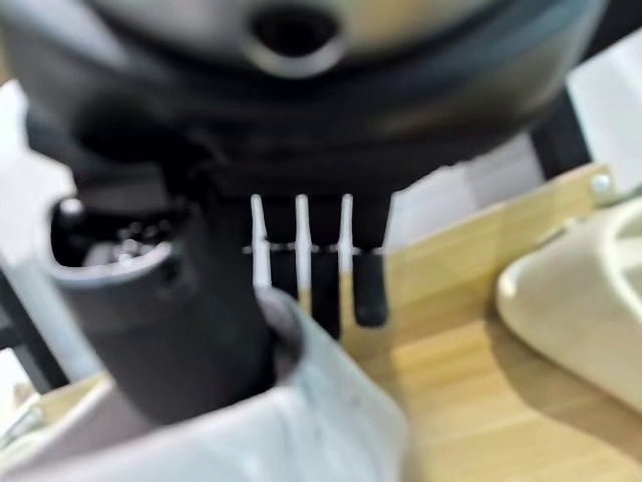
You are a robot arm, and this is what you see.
**Question:** What's the camera depth reading for the surface at (x=341, y=202)? (Unit: cm) Roughly is fine. Use a full sentence.
**Answer:** Judging by eye, the surface at (x=341, y=202) is 12cm from the camera.

**Question:** Find the depth of the surface at (x=445, y=251). (Unit: cm) Roughly is fine. Use a full sentence.
**Answer:** The depth at the surface at (x=445, y=251) is 20cm.

**Question:** Could you work out the distance between the surface at (x=84, y=391) and the surface at (x=429, y=449)? (Unit: cm) Roughly is fine. Use a full sentence.
**Answer:** The vector from the surface at (x=84, y=391) to the surface at (x=429, y=449) has a length of 30cm.

**Question:** Please estimate how far the surface at (x=386, y=179) lies from the surface at (x=341, y=202). (Unit: cm) Roughly is fine. Use a full sentence.
**Answer:** The direct distance between the surface at (x=386, y=179) and the surface at (x=341, y=202) works out to 5cm.

**Question:** Find the distance between the surface at (x=84, y=391) and the camera. (Unit: cm) Roughly is fine. Use a full sentence.
**Answer:** The camera is separated from the surface at (x=84, y=391) by 28cm.

**Question:** Looking at this photo, what's the depth of the surface at (x=583, y=373)? (Unit: cm) Roughly is fine. Use a full sentence.
**Answer:** The surface at (x=583, y=373) appears at a camera distance of 12cm.

**Question:** Range to the surface at (x=373, y=423)? (Unit: cm) Roughly is fine. Use a full sentence.
**Answer:** The camera is separated from the surface at (x=373, y=423) by 11cm.

